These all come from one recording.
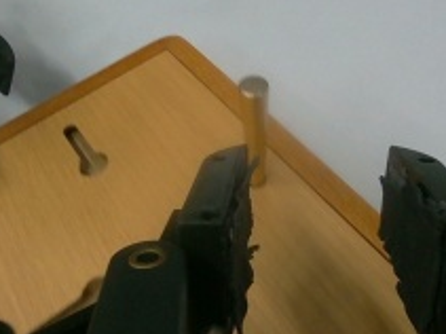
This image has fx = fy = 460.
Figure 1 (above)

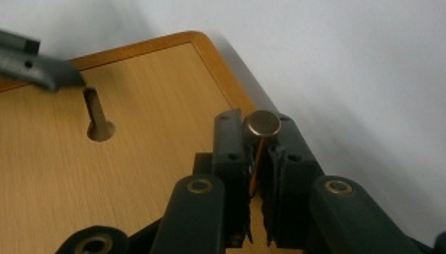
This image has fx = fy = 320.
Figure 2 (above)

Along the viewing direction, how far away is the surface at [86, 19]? 22.8cm
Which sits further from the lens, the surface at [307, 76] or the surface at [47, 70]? the surface at [307, 76]
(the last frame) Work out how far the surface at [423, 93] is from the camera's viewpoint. 11.4cm
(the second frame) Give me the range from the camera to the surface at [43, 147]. 10.7cm
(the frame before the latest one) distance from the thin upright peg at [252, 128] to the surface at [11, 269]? 8.4cm
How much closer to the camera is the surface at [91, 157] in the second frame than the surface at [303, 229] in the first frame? 2.7cm
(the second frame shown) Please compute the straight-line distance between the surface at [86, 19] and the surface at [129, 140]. 15.9cm
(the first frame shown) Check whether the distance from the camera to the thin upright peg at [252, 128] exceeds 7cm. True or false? true
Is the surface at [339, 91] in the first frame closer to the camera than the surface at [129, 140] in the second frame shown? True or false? false
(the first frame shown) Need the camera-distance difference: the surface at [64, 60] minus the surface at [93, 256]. 9.3cm
